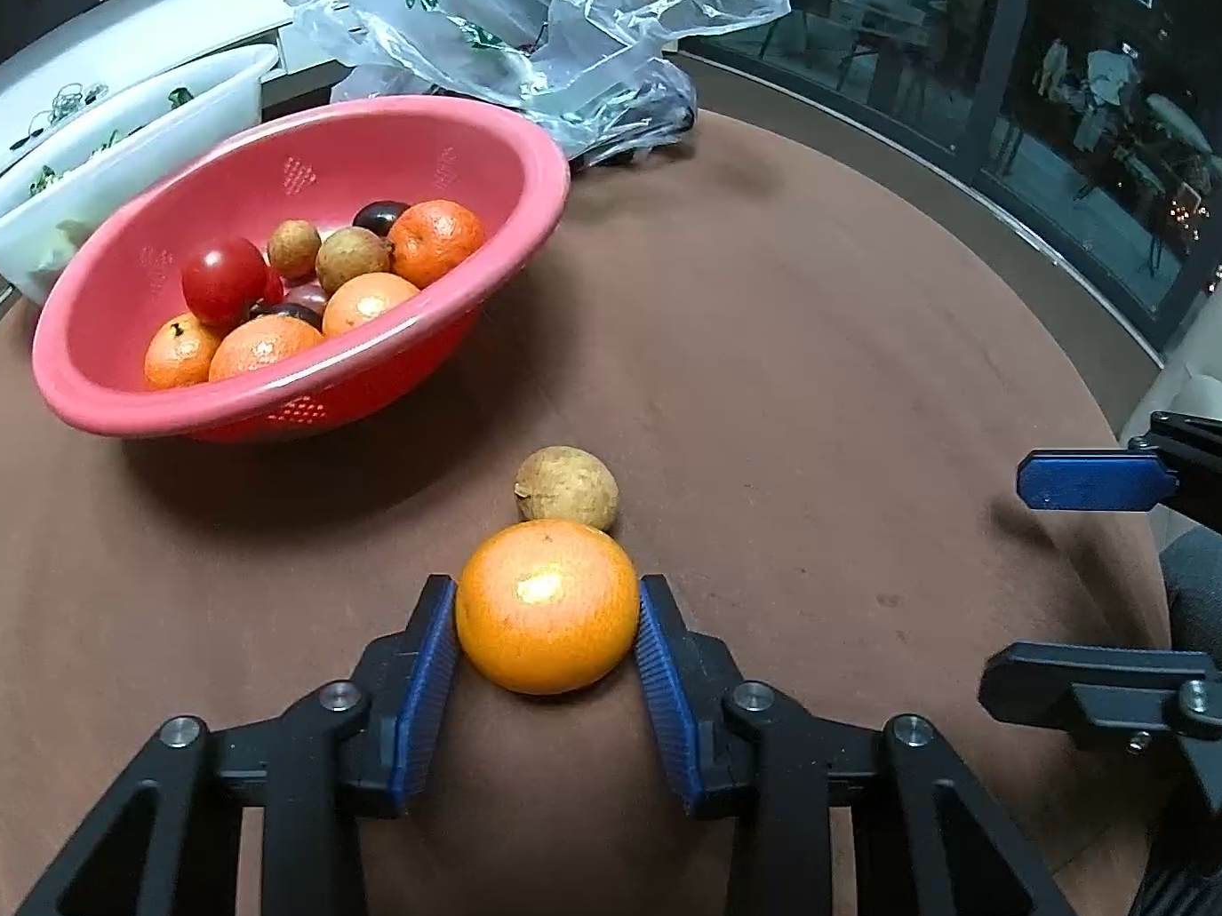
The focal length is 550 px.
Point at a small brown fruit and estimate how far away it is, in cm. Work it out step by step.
Position in the image: (567, 489)
Opposite edges: (515, 479), (619, 493)
Size in pixels = √((619 − 515)² + (493 − 479)²) = 105 px
Physical size ≈ 2.6 cm
Depth = focal length × physical size / size in pixels = 550 × 2.6 / 105 = 13.6 cm
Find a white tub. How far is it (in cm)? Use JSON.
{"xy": [144, 115], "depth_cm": 26.6}
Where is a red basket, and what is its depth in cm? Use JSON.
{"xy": [472, 150], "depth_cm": 19.4}
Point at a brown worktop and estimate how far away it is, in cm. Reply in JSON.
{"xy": [827, 382], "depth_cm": 17.9}
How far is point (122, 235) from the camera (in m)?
0.164
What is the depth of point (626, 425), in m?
0.168
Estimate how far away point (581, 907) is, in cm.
9.1
